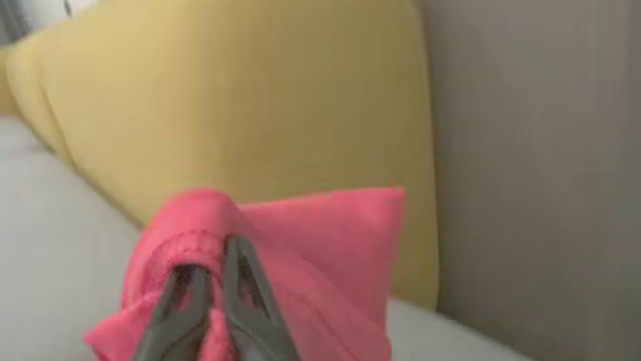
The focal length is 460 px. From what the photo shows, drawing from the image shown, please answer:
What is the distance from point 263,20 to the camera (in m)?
0.44

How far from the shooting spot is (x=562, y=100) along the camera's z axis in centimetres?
52.4

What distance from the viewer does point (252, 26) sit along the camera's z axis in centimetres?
43.4

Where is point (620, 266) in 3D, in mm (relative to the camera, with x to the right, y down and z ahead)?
(317, 95, 566)

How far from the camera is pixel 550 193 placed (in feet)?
1.87

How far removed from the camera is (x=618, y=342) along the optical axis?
627mm

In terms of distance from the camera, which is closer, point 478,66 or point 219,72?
point 219,72

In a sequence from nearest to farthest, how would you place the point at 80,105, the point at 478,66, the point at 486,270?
the point at 478,66 → the point at 486,270 → the point at 80,105

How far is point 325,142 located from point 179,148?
15.8 cm

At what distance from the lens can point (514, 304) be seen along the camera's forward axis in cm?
65.9

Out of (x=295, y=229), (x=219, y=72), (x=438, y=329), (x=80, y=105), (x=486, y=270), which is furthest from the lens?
(x=80, y=105)

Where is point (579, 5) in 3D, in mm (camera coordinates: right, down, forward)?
(227, -156, 481)

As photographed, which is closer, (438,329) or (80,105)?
(438,329)

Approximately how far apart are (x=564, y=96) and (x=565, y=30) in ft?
0.21

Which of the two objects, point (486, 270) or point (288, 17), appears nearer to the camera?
point (288, 17)

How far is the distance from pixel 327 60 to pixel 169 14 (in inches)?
6.40

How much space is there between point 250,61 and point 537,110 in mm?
307

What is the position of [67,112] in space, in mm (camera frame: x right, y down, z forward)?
(-630, -178, 1072)

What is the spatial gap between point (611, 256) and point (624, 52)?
0.21 metres

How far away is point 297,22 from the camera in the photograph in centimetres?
45.5

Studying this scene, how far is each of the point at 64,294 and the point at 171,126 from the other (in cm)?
23.3

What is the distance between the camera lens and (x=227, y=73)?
0.43 m

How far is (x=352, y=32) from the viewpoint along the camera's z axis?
0.49 metres
